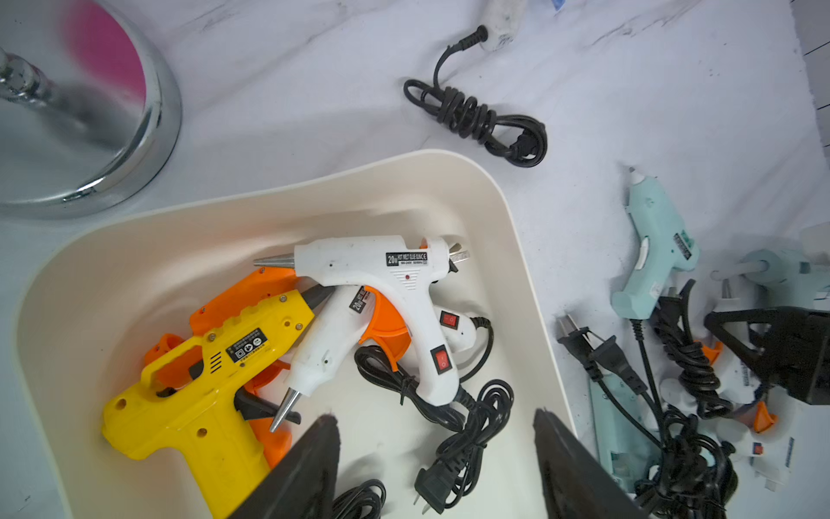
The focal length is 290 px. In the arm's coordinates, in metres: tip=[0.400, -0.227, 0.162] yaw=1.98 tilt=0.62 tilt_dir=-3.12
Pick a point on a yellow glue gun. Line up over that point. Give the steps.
Yellow glue gun: at (191, 420)
Going straight down, the gripper lands at: (386, 353)
Gap right in the image ≈ -0.108 m
Gap up in the image ≈ -0.024 m
Image right, in the arm's axes = (cos(yaw), sin(yaw)) = (cos(1.98), sin(1.98)) = (-0.398, 0.917)
Image up, in the arm's axes = (-sin(yaw), cos(yaw)) = (-0.917, -0.398)
Move = gap right × image right + gap up × image up = -0.108 × (-0.398, 0.917) + (-0.024) × (-0.917, -0.398) = (0.065, -0.089) m
Target = tip + move = (0.400, -0.227) + (0.065, -0.089) = (0.465, -0.316) m
Distance to move = √(0.065² + (-0.089)²) = 0.110 m
Lined up already (within 0.02 m)? 0.110 ≥ 0.02, so no
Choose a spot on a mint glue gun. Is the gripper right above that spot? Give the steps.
Mint glue gun: at (670, 251)
Going straight down, the gripper lands at: (386, 353)
Gap right in the image ≈ 0.279 m
Gap up in the image ≈ 0.076 m
Image right, in the arm's axes = (cos(yaw), sin(yaw)) = (cos(1.98), sin(1.98)) = (-0.398, 0.917)
Image up, in the arm's axes = (-sin(yaw), cos(yaw)) = (-0.917, -0.398)
Move = gap right × image right + gap up × image up = 0.279 × (-0.398, 0.917) + 0.076 × (-0.917, -0.398) = (-0.181, 0.226) m
Target = tip + move = (0.400, -0.227) + (-0.181, 0.226) = (0.219, -0.001) m
Distance to move = √((-0.181)² + 0.226²) = 0.290 m
Lined up (within 0.02 m)? 0.290 ≥ 0.02, so no
